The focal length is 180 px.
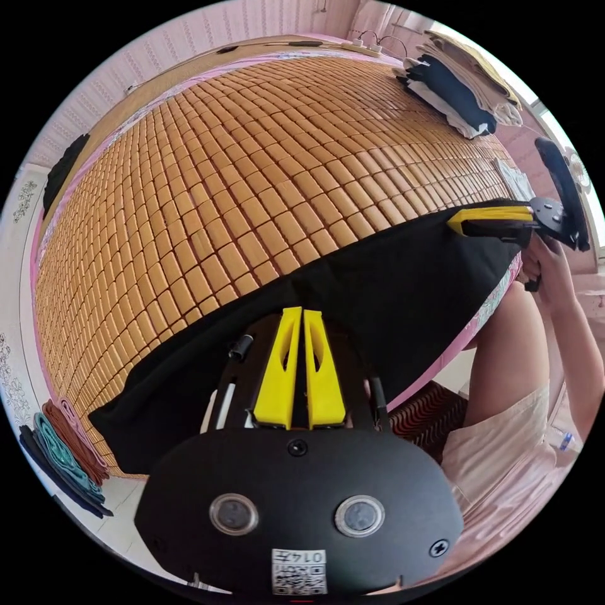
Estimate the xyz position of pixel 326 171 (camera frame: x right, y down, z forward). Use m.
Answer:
(0.031, -0.204, 0.217)

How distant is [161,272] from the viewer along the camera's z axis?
20.4 cm

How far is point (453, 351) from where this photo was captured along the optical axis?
0.243 metres

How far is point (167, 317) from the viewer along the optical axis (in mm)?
203

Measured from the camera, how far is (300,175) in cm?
21.6

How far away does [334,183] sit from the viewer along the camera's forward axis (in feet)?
0.714

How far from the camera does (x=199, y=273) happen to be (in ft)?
0.680

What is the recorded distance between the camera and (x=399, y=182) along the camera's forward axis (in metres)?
0.220

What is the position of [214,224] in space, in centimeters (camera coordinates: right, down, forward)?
(-12.5, -11.6, 21.1)

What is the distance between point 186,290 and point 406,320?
291mm

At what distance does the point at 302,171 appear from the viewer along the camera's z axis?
0.217 meters

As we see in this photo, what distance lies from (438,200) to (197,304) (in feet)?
1.381

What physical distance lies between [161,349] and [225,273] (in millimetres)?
138

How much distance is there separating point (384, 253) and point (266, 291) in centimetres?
15.6

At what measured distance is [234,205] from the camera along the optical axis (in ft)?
0.703

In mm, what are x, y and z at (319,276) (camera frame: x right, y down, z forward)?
(17, -37, 206)

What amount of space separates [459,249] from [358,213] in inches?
7.15

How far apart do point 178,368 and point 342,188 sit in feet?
1.087
